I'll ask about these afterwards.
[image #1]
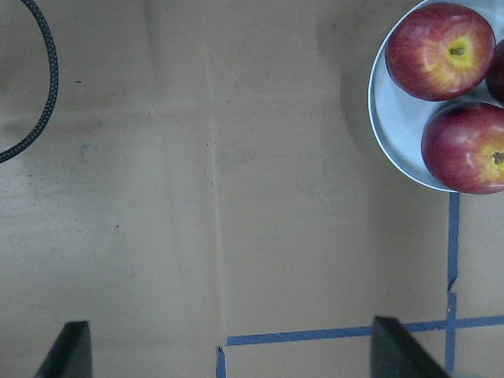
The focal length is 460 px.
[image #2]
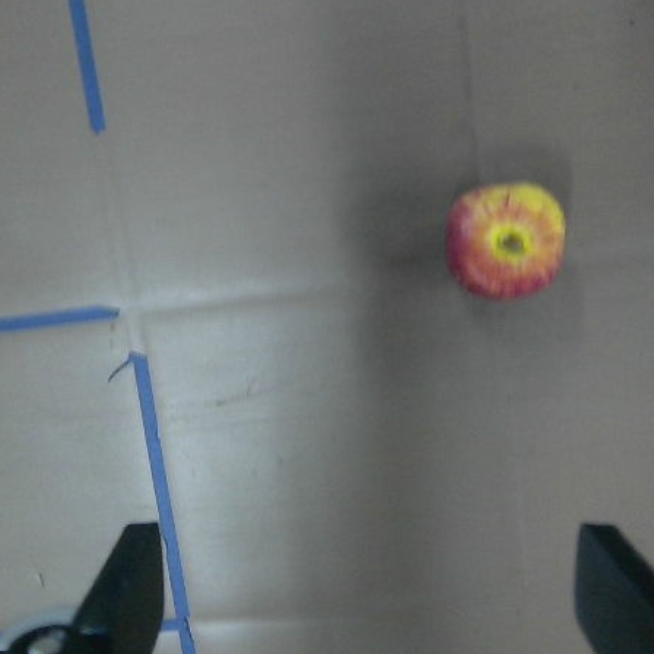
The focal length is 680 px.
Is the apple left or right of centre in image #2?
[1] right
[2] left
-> 1
